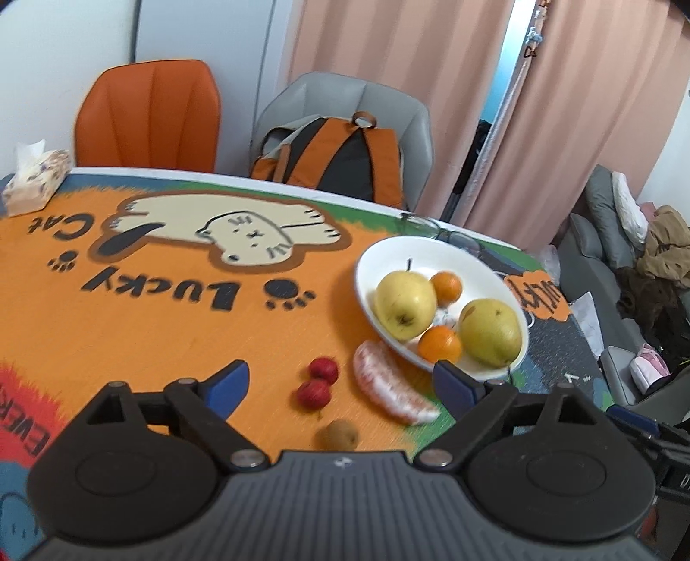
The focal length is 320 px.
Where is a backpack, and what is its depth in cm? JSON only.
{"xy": [331, 154], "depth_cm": 69.9}
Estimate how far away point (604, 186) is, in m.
1.503
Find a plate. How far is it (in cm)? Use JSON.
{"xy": [432, 256], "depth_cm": 39.3}
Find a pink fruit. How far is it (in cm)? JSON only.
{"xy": [324, 369], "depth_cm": 25.1}
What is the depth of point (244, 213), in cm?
42.0
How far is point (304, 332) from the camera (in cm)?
30.0
